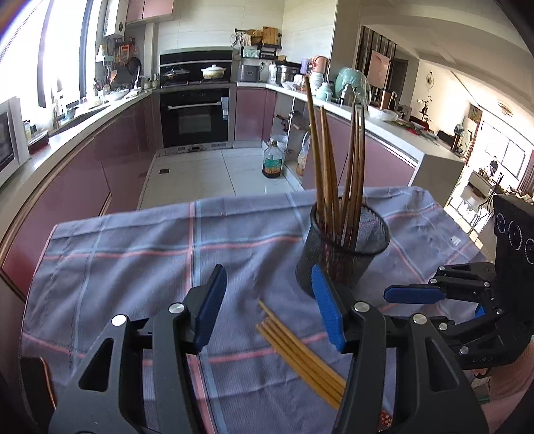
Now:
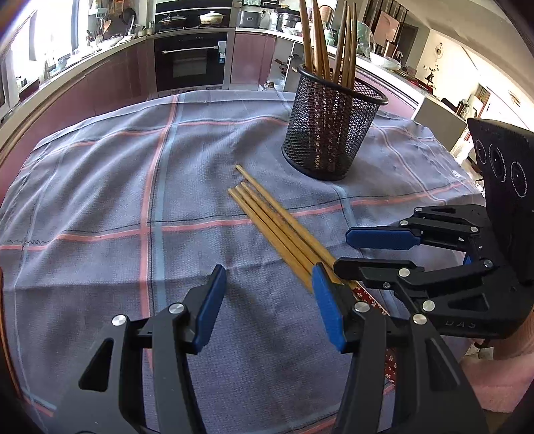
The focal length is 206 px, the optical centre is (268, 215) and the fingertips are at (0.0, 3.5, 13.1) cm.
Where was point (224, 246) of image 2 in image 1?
[258, 371]
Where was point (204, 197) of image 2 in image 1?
[237, 333]
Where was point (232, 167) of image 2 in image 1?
[256, 302]
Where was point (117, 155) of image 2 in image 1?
[148, 279]
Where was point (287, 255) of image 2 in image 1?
[302, 373]
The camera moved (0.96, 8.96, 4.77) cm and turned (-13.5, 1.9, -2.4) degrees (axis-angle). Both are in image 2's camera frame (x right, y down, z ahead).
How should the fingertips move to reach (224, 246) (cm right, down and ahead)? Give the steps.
Match in image 1: (258, 371)
Lens distortion: too large to triangulate
Depth by eye: about 14.2 cm
Right of the camera = (x - centre x) * depth / focal length = (224 - 268) * 14.2 / 206 = -3.0 cm
Down from the camera = (y - centre y) * depth / focal length = (246 - 215) * 14.2 / 206 = 2.1 cm
From the fingertips = (right, down, depth) - fingertips = (-3.0, 2.1, 14.2) - (0.0, 3.5, 13.1) = (-3.0, -1.4, 1.1) cm
Between the fingers? maybe
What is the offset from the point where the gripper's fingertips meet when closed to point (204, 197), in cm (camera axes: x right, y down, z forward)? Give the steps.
Match in image 1: (237, 333)
Lens distortion: too large to triangulate
Depth by eye: about 16.4 cm
Right of the camera: about -5.3 cm
Down from the camera: about -1.5 cm
From the fingertips = (right, down, depth) - fingertips = (-5.3, -1.5, 16.4) - (0.0, 3.5, 13.1) = (-5.3, -5.0, 3.3) cm
Between the fingers? no
